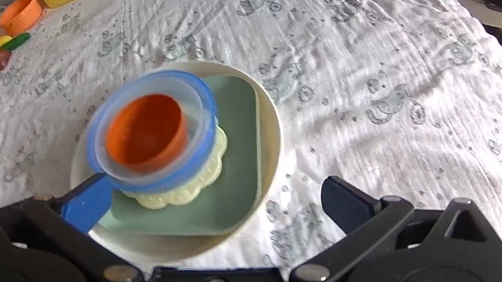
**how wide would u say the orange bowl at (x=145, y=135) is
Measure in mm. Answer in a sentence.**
The real-world width of the orange bowl at (x=145, y=135) is close to 64 mm.

